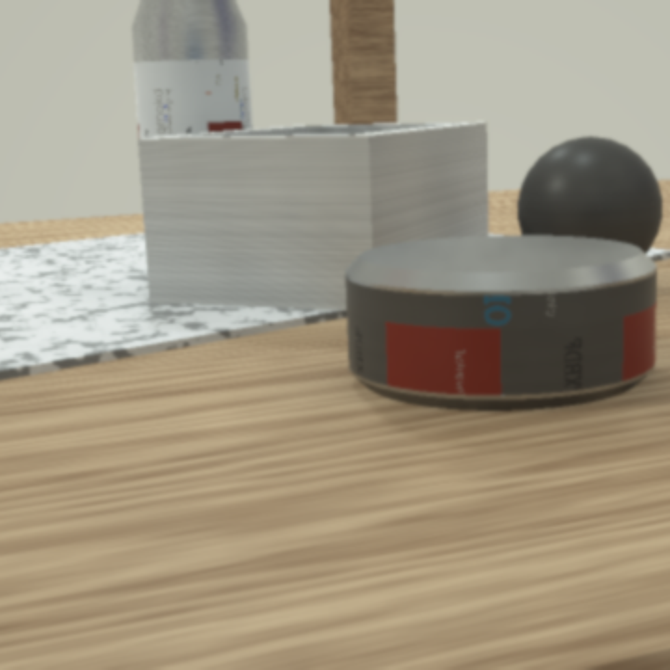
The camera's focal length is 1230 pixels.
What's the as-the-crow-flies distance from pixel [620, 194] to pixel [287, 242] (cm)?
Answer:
12.4
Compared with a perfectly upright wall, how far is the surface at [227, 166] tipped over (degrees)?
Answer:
0
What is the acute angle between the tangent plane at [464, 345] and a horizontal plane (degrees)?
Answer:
90
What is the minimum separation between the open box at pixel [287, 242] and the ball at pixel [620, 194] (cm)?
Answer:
3.0
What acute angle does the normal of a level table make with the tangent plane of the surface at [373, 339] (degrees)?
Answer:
0
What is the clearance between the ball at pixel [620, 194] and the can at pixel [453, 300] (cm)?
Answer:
8.4
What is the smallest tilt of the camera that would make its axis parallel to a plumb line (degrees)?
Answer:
79
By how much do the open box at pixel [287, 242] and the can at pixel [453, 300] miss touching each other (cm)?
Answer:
5.7
